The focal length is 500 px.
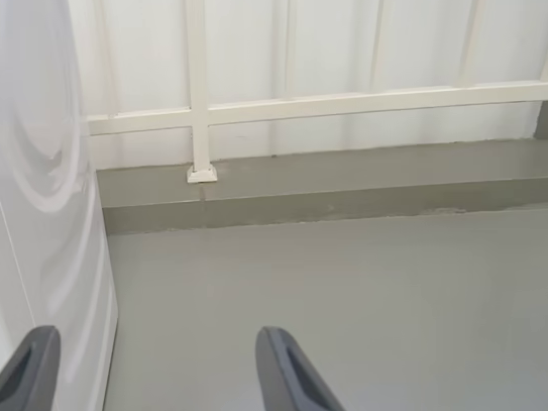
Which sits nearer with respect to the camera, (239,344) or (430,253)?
(239,344)

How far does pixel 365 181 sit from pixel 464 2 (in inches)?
15.74

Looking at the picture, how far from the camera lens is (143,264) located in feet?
3.230

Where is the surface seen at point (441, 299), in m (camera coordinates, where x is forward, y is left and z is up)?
(0.887, -0.264, -0.156)

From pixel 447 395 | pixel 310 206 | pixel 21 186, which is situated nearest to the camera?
pixel 21 186

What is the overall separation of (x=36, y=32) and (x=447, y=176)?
940mm

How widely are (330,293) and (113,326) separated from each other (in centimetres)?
37.6

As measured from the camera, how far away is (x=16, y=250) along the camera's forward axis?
1.196ft

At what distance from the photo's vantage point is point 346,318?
83.5 cm

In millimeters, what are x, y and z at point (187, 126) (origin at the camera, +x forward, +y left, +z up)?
(1110, 190, 174)

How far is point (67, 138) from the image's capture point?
0.534 m

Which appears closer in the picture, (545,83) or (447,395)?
(447,395)

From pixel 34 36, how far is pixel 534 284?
33.75 inches

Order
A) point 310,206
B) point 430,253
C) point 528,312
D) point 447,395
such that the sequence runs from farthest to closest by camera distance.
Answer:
1. point 310,206
2. point 430,253
3. point 528,312
4. point 447,395

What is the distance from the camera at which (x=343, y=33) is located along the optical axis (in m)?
1.146

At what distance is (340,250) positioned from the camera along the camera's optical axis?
1.027m

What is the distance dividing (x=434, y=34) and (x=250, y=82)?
1.263 ft

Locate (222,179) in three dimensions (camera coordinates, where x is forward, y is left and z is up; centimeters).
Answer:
(119.9, 12.1, 6.2)

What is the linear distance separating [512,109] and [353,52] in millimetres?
437

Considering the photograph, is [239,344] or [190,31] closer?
[239,344]

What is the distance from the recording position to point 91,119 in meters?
1.065

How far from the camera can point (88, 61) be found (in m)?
1.029

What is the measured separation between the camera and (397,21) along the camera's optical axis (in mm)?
1159
